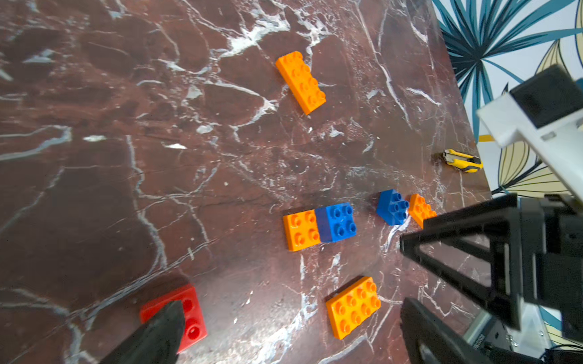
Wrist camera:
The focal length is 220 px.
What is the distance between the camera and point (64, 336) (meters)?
about 0.128 meters
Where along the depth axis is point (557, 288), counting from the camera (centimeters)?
about 13.3 centimeters
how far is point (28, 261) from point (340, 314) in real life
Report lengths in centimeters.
about 22.9 centimeters
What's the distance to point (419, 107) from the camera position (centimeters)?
about 41.7 centimeters
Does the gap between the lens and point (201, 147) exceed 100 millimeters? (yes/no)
yes
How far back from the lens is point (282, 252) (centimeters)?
about 21.1 centimeters
